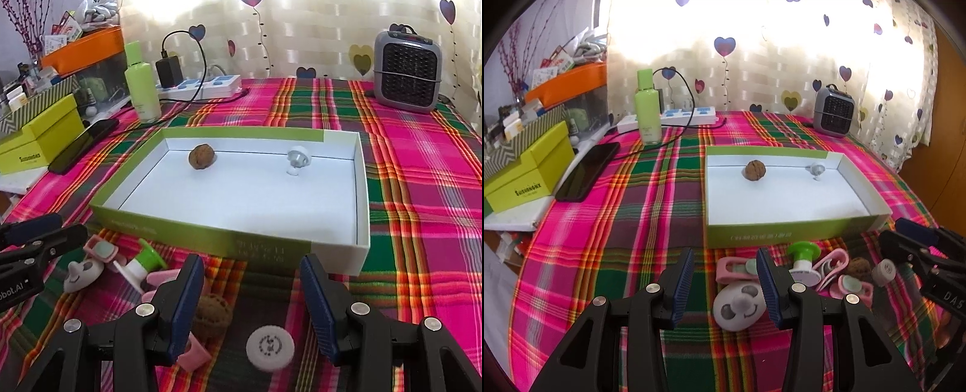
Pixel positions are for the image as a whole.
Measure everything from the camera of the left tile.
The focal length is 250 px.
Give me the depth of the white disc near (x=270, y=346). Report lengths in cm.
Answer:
12.1 centimeters.
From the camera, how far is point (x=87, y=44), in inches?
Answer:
17.6 inches.
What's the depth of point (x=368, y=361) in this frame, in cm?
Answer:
5.1 centimeters.
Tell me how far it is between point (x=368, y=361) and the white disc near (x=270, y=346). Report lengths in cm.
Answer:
8.1 centimeters.
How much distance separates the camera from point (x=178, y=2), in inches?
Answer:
19.1 inches.
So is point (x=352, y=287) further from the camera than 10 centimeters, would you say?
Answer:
Yes.
